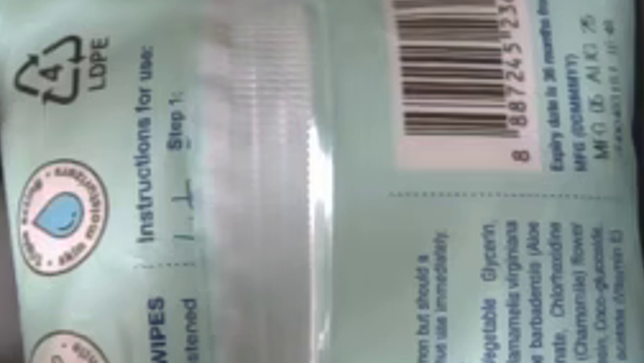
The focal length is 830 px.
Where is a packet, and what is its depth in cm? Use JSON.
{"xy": [313, 72], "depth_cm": 9.2}
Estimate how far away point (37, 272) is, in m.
0.094
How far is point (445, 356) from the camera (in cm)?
8.5
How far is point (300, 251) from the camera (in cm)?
8.8
